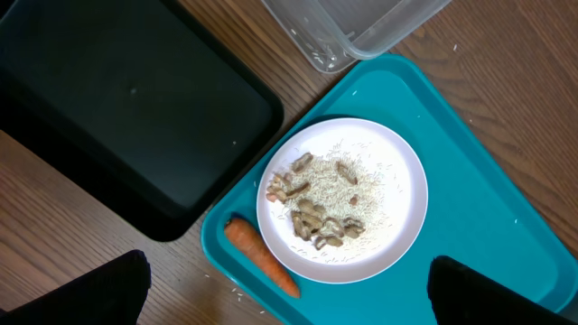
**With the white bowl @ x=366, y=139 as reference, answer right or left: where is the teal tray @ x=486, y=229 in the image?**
right

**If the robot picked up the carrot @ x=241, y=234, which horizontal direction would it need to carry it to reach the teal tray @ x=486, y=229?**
right

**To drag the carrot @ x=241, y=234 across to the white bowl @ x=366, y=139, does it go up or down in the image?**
up

